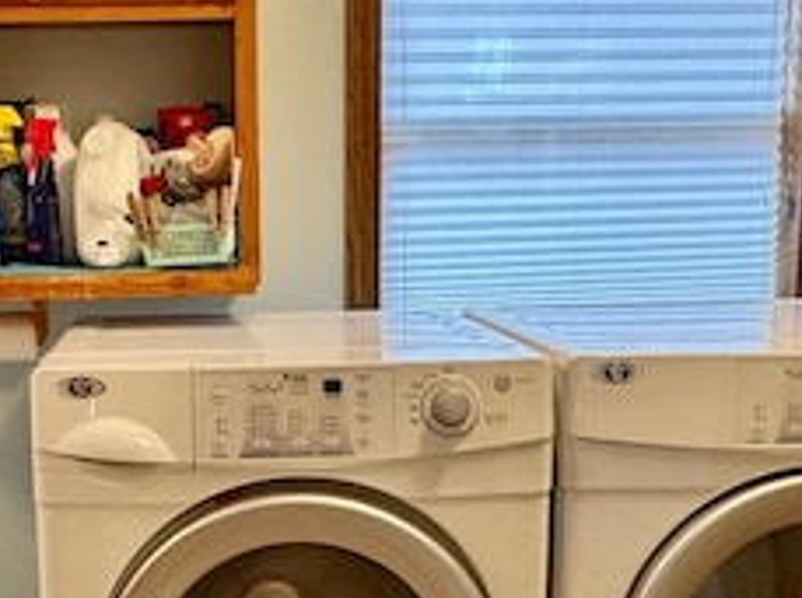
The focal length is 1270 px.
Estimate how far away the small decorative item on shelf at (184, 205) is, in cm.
204.5
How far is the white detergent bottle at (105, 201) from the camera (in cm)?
203.1
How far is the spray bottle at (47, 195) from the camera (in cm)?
207.8
